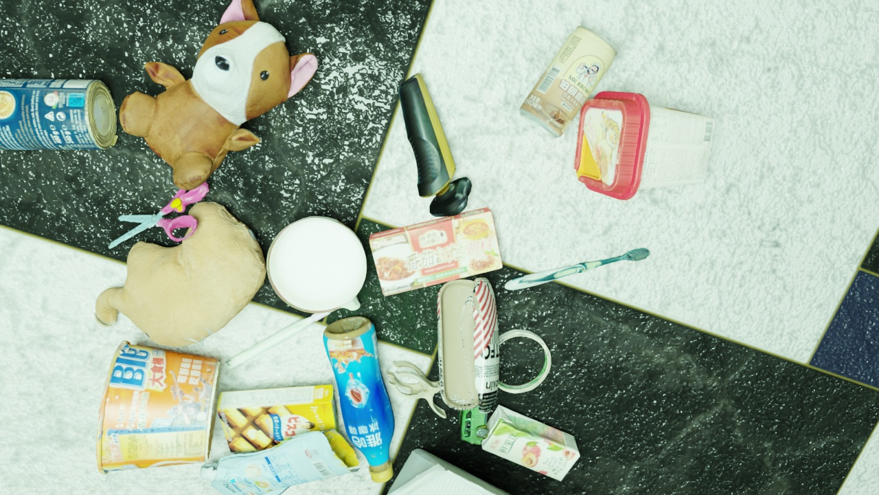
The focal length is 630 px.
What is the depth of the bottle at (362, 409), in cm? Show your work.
Edges: (346, 318), (380, 482)
True span ≈ 21.3 cm
Apparent span = √((380 − 346)² + (482 − 318)²) = 167 px
Distance from the camera = focal length × true span / apparent span = 630 × 21.3 / 167 = 80.4 cm
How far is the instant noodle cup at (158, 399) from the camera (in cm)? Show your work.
Edges: (128, 342), (128, 469)
True span ≈ 14.8 cm
Apparent span = 469 − 342 = 127 px
Distance from the camera = focal length × true span / apparent span = 630 × 14.8 / 127 = 73.4 cm
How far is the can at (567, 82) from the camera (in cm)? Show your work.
Edges: (599, 35), (538, 124)
True span ≈ 12.3 cm
Apparent span = √((599 − 538)² + (124 − 35)²) = 108 px
Distance from the camera = focal length × true span / apparent span = 630 × 12.3 / 108 = 71.8 cm
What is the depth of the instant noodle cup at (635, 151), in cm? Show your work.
Edges: (576, 145), (711, 145)
True span ≈ 15.5 cm
Apparent span = 711 − 576 = 135 px
Distance from the camera = focal length × true span / apparent span = 630 × 15.5 / 135 = 72.3 cm
